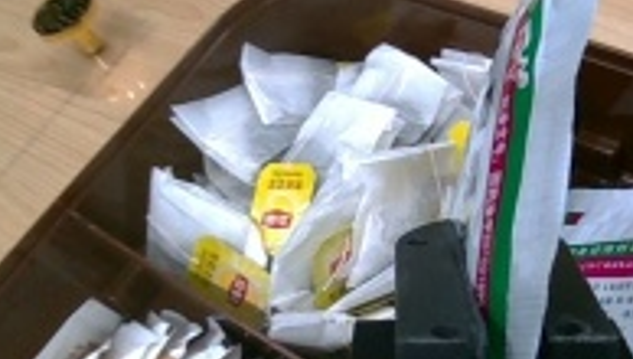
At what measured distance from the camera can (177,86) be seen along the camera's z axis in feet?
0.88

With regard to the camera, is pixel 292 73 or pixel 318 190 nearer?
pixel 318 190

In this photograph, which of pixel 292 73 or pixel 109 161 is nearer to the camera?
pixel 109 161

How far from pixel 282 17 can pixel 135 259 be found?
0.11m

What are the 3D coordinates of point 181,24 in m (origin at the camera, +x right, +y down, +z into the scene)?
(-0.067, -0.079, 0.382)

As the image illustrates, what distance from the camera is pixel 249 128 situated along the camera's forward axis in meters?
0.26

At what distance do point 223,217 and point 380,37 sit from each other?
9.1 centimetres

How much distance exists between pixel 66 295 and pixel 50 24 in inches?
6.56

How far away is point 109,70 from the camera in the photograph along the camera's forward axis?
0.38 meters

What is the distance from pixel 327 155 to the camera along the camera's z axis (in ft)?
0.78

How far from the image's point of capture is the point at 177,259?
253 millimetres

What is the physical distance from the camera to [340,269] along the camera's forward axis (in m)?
0.22

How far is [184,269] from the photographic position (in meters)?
0.25

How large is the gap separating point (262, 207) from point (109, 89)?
0.16 m

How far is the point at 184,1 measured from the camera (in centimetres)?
39.1

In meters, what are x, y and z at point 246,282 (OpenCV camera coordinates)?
(-0.022, 0.034, 0.235)

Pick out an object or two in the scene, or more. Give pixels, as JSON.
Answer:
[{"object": "green-and-white sachet", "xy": [530, 145]}]

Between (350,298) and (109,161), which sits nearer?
(350,298)
